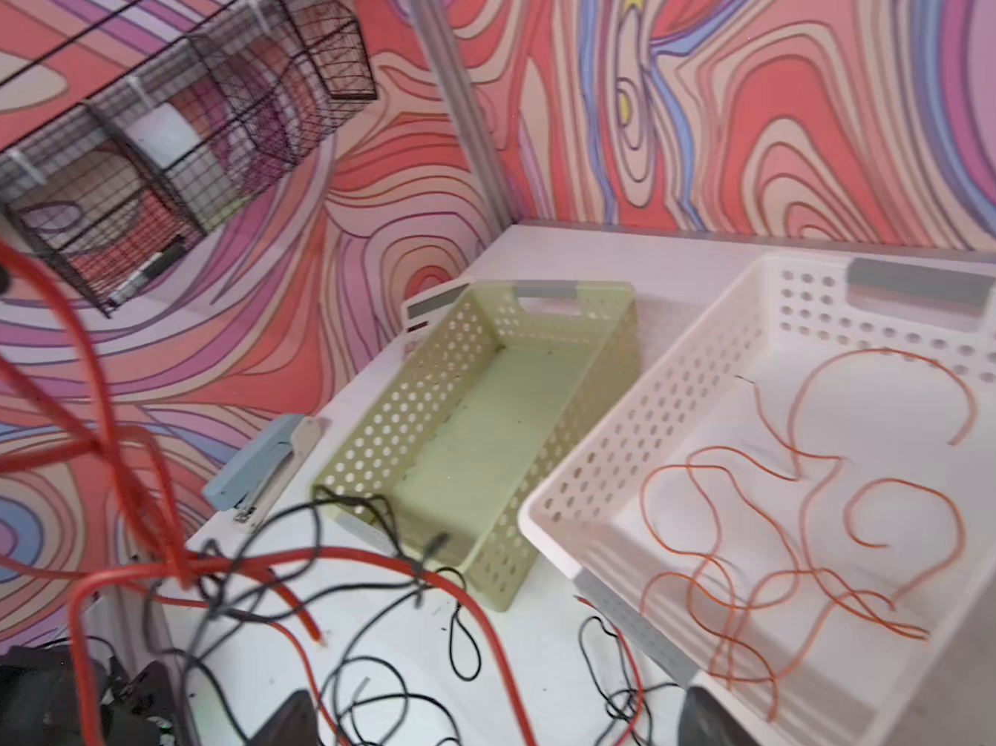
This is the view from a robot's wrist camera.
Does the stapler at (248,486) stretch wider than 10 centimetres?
Nope.

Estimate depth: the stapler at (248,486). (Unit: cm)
Its depth is about 59.0 centimetres.

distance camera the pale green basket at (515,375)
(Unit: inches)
I'd estimate 22.4 inches.

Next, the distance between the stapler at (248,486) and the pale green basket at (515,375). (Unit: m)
roughly 0.337 metres

